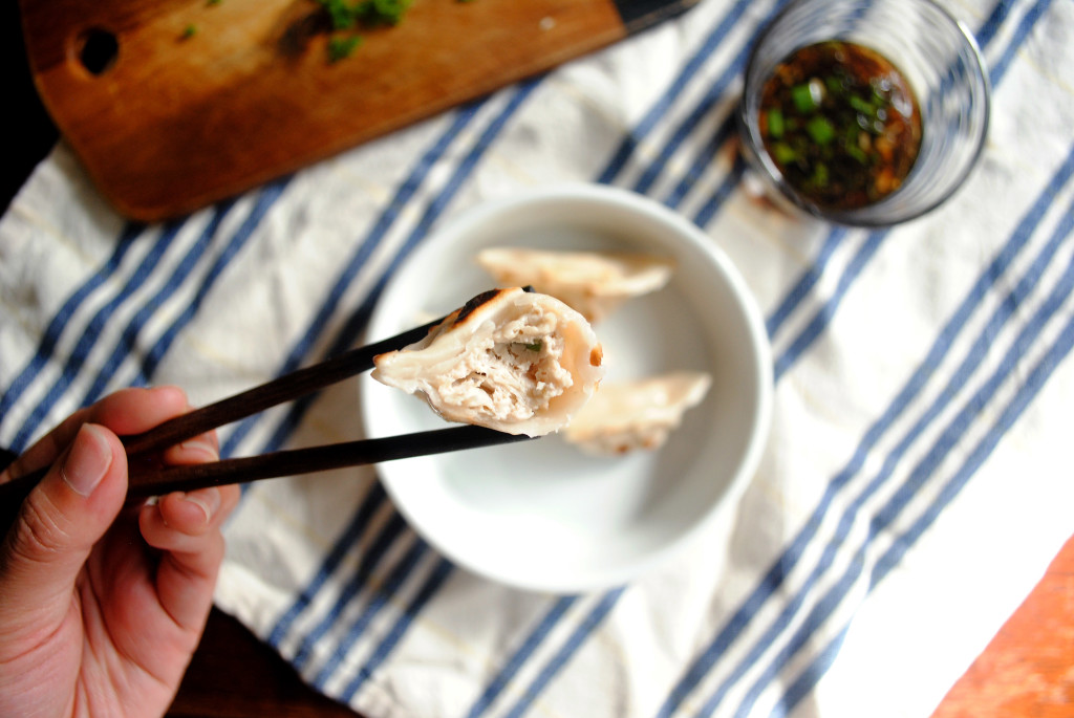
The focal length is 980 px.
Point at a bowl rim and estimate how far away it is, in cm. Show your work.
Pixel: (753, 350)
Endpoints: (624, 189), (627, 582)
Size in pixels = √((627 - 624)² + (582 - 189)²) = 393 px
Physical size ≈ 15.6 cm
Depth = focal length × physical size / size in pixels = 980 × 15.6 / 393 = 38.9 cm
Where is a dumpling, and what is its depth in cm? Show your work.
Pixel: (502, 364)
Endpoints: (371, 372), (601, 357)
Size in pixels = √((601 - 371)² + (372 - 357)²) = 230 px
Physical size ≈ 6.3 cm
Depth = focal length × physical size / size in pixels = 980 × 6.3 / 230 = 26.8 cm
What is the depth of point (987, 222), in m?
0.423
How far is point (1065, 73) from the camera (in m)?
0.418
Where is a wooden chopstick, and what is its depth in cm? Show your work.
Pixel: (310, 460)
Endpoints: (127, 490), (523, 435)
Size in pixels = √((523 - 127)² + (490 - 435)²) = 400 px
Physical size ≈ 11.7 cm
Depth = focal length × physical size / size in pixels = 980 × 11.7 / 400 = 28.7 cm
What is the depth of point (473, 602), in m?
0.415
